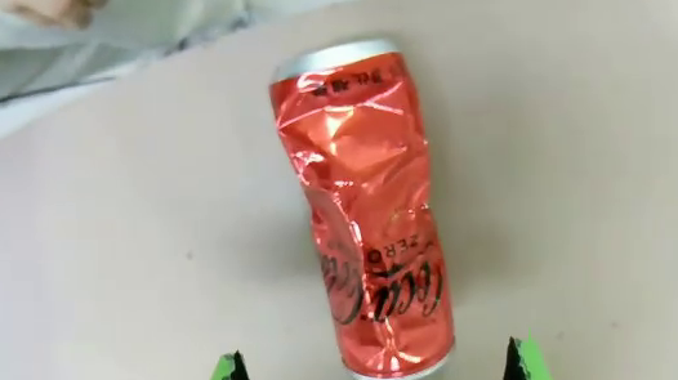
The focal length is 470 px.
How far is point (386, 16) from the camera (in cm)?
18.4
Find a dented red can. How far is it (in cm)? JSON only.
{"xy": [364, 206], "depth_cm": 15.7}
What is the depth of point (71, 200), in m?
0.213
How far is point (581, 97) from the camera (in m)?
0.190
